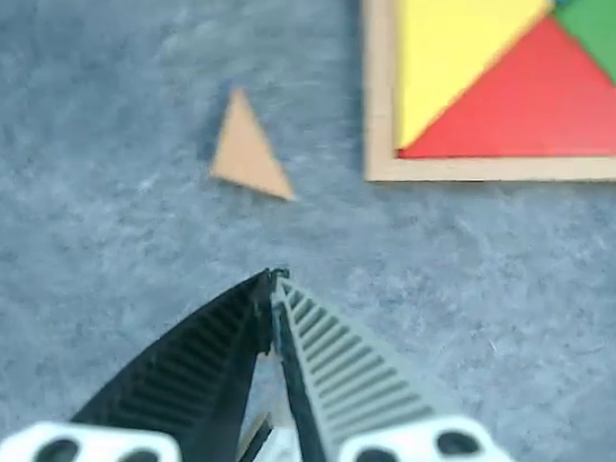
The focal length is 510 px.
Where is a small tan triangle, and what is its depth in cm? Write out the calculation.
Pixel: (248, 155)
Edges: (211, 171), (268, 142)
Span in the image = √((268 − 211)² + (171 − 142)²) = 64 px
Actual span ≈ 2.6 cm
Distance = focal length × actual span / span in the image = 510 × 2.6 / 64 = 20.7 cm
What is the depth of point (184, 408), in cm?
8.6
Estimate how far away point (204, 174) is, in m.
0.204
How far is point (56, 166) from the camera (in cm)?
20.7
